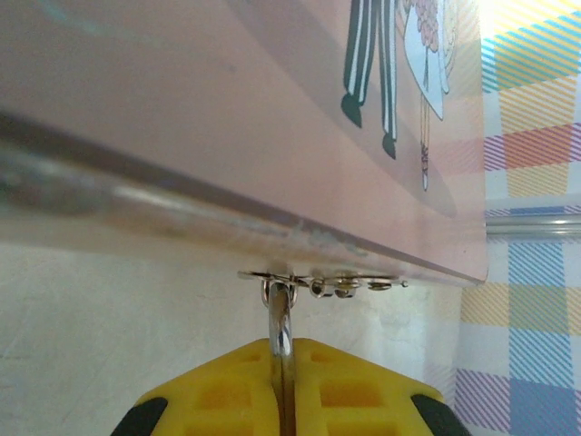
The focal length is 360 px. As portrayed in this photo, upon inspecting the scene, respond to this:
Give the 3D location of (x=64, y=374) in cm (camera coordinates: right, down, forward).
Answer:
(-6.0, 4.2, 9.5)

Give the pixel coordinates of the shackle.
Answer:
(280, 318)

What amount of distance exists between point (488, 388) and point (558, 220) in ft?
1.132

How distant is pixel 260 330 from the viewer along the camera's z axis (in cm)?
16.6

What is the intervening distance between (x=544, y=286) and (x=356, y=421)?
77.1 cm

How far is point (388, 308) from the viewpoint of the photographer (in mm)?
315

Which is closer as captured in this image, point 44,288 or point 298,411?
point 298,411

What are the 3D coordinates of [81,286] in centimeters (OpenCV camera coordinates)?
(-5.7, 1.9, 10.0)

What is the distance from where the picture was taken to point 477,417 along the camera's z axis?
1.979ft

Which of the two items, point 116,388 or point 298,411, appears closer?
point 298,411

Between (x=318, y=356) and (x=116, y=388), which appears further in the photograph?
(x=116, y=388)

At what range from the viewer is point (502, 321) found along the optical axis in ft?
2.173

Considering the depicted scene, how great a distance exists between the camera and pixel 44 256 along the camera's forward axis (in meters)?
0.092

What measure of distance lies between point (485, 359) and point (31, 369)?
2.406 ft

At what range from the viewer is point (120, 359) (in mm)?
108

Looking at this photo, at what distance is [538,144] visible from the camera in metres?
0.558

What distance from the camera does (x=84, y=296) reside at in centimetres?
10.0
